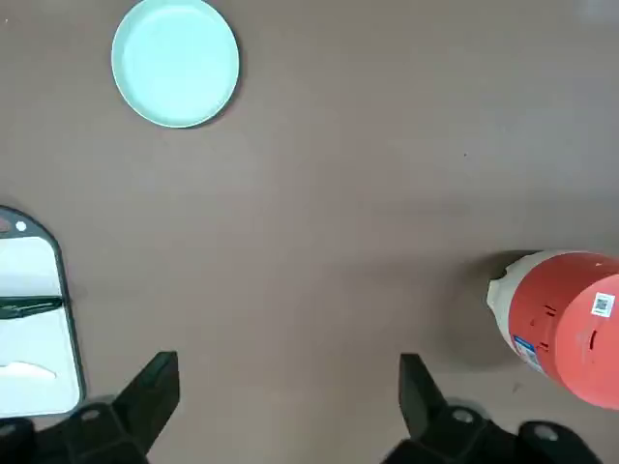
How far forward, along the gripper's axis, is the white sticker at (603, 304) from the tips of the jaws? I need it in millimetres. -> 265 millimetres along the approach axis.
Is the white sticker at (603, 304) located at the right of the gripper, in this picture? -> Yes
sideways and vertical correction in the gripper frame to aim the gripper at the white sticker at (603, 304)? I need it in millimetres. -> Go 334 millimetres to the right and 59 millimetres down.
